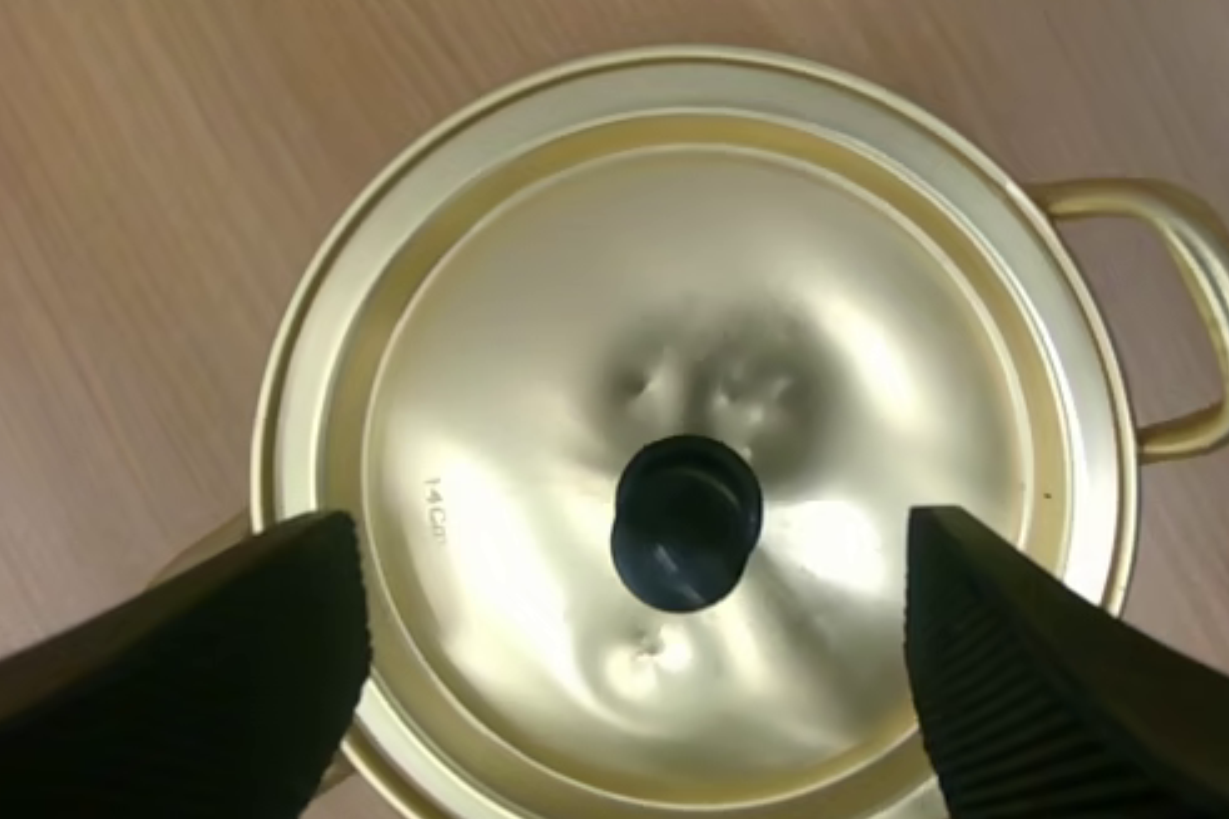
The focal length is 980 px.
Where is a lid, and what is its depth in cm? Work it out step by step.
Position in the image: (634, 361)
Endpoints: (256, 470), (1132, 470)
Size in pixels = 1132 - 256 = 876 px
Physical size ≈ 16.8 cm
Distance = focal length · physical size / size in pixels = 980 · 16.8 / 876 = 18.8 cm
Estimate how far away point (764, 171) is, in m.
0.19
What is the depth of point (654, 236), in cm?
19.0
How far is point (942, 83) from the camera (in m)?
0.25
